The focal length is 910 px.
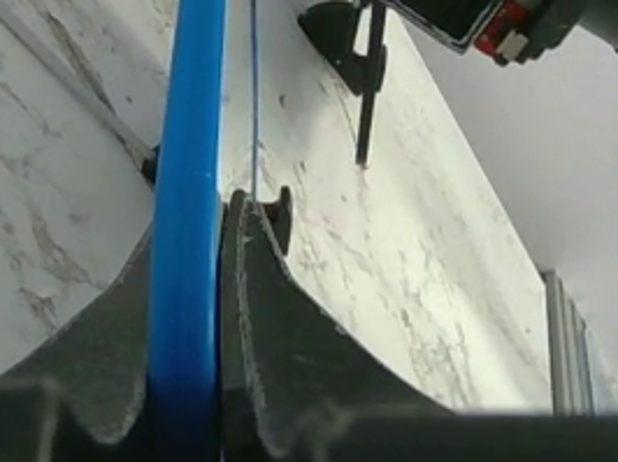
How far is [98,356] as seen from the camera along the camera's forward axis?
8.5 cm

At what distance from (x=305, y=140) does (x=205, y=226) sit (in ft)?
1.458

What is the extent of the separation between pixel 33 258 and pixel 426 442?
0.902ft

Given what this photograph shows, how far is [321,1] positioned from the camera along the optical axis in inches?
25.68

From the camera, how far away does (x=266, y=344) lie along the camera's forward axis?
0.090 m

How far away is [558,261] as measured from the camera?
101.1cm

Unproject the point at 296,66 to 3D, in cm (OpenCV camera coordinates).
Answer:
(-0.8, -10.3, 56.3)

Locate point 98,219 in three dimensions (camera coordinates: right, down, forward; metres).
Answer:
(-0.078, -0.004, 0.332)

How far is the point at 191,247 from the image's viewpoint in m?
0.092

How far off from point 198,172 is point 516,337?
72.5cm

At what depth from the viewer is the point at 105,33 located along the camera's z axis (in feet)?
1.240

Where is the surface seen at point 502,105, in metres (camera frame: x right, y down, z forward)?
(0.191, -0.126, 0.919)

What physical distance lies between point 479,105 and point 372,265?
41.4 centimetres

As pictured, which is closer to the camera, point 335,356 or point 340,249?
point 335,356

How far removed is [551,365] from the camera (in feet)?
2.823

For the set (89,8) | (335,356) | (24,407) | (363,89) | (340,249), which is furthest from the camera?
(363,89)

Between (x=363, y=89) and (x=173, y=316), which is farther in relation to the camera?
(x=363, y=89)

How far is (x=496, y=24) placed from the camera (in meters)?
0.295

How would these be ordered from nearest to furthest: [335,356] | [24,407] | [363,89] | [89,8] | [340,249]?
[24,407]
[335,356]
[89,8]
[340,249]
[363,89]

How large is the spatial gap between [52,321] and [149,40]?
16.7 centimetres

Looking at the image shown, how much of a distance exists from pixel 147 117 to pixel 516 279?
54.7 centimetres

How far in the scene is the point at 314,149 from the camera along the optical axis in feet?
1.780

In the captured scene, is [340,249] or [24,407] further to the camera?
[340,249]
